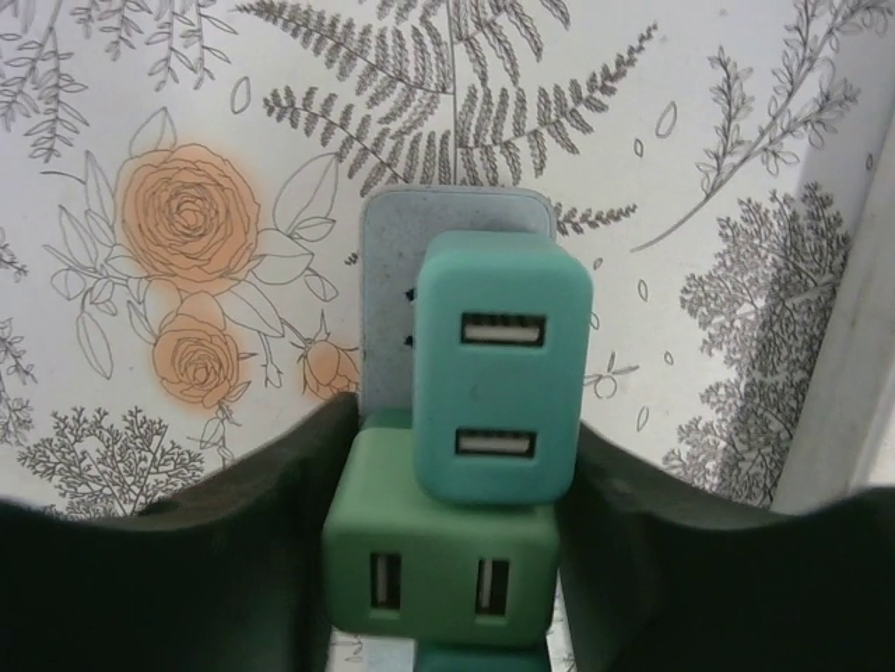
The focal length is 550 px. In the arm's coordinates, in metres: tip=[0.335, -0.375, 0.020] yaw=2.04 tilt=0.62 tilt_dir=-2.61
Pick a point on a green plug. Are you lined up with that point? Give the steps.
Green plug: pixel (441, 553)
Going straight down, the gripper lands at: (446, 406)
Gap right in the image ~ 0.003 m
Gap up in the image ~ -0.001 m
Image right, in the arm's axes = (cos(yaw), sin(yaw)) = (cos(2.04), sin(2.04)) = (-0.452, 0.892)
Image up, in the arm's axes = (-sin(yaw), cos(yaw)) = (-0.892, -0.452)
Move = gap right * image right + gap up * image up = 0.003 * (-0.452, 0.892) + (-0.001) * (-0.892, -0.452) = (0.000, 0.003) m
Goal = tip + move = (0.335, -0.375) + (0.000, 0.003) = (0.335, -0.372) m
Length of the move = sqrt(0.000**2 + 0.003**2) = 0.003 m
Lined up (within 0.02 m)? 0.003 < 0.02, so yes
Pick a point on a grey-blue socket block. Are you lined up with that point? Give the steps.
Grey-blue socket block: pixel (406, 266)
Going straight down, the gripper lands at: (446, 406)
Gap right in the image ~ -0.009 m
Gap up in the image ~ 0.040 m
Image right, in the arm's axes = (cos(yaw), sin(yaw)) = (cos(2.04), sin(2.04)) = (-0.452, 0.892)
Image up, in the arm's axes = (-sin(yaw), cos(yaw)) = (-0.892, -0.452)
Move = gap right * image right + gap up * image up = -0.009 * (-0.452, 0.892) + 0.040 * (-0.892, -0.452) = (-0.032, -0.026) m
Goal = tip + move = (0.335, -0.375) + (-0.032, -0.026) = (0.303, -0.401) m
Length of the move = sqrt((-0.032)**2 + (-0.026)**2) = 0.041 m
Lined up (within 0.02 m)? 0.041 >= 0.02, so no
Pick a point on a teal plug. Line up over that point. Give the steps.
Teal plug: pixel (504, 385)
Going straight down, the gripper lands at: (446, 406)
Gap right in the image ~ 0.012 m
Gap up in the image ~ 0.028 m
Image right, in the arm's axes = (cos(yaw), sin(yaw)) = (cos(2.04), sin(2.04)) = (-0.452, 0.892)
Image up, in the arm's axes = (-sin(yaw), cos(yaw)) = (-0.892, -0.452)
Move = gap right * image right + gap up * image up = 0.012 * (-0.452, 0.892) + 0.028 * (-0.892, -0.452) = (-0.030, -0.002) m
Goal = tip + move = (0.335, -0.375) + (-0.030, -0.002) = (0.305, -0.377) m
Length of the move = sqrt((-0.030)**2 + (-0.002)**2) = 0.030 m
Lined up to begin with (within 0.02 m)? 0.030 >= 0.02, so no
